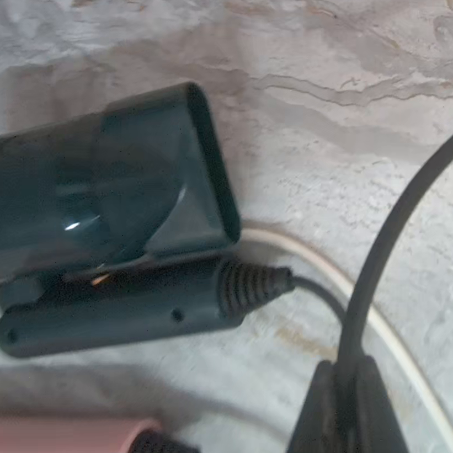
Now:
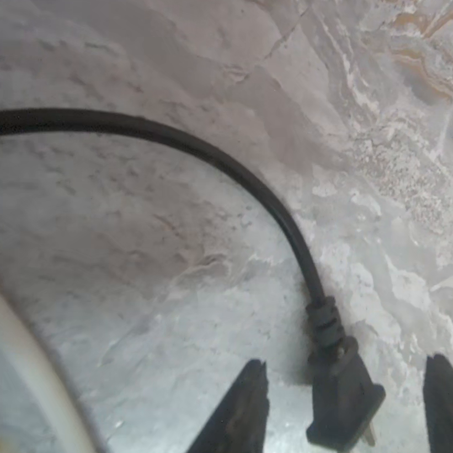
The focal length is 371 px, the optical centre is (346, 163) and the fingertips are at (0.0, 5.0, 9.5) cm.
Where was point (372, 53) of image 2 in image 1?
out of view
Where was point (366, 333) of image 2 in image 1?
out of view
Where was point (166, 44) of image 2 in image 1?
[408, 146]
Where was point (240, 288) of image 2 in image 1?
out of view
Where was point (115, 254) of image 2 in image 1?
[413, 273]
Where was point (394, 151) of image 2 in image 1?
out of view
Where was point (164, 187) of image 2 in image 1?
[429, 228]
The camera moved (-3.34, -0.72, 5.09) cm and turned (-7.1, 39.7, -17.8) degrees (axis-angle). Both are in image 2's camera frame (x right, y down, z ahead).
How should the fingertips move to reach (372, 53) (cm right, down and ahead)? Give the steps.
Match in image 1: out of view, so can't triangulate
Depth ≈ 13.4 cm
Right of the camera ≈ 0.9 cm
Down from the camera ≈ -3.7 cm
Offset = (right, down, depth) - fingertips = (0.9, -3.7, 13.4) - (0.0, 5.0, 9.5) = (0.9, -8.7, 3.9) cm
Between the fingers? no
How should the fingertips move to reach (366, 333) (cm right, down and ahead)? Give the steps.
Match in image 1: out of view, so can't triangulate
Depth ≈ 14.3 cm
Right of the camera ≈ 0.8 cm
Down from the camera ≈ 6.1 cm
Offset = (right, down, depth) - fingertips = (0.8, 6.1, 14.3) - (0.0, 5.0, 9.5) = (0.8, 1.1, 4.8) cm
Between the fingers? no
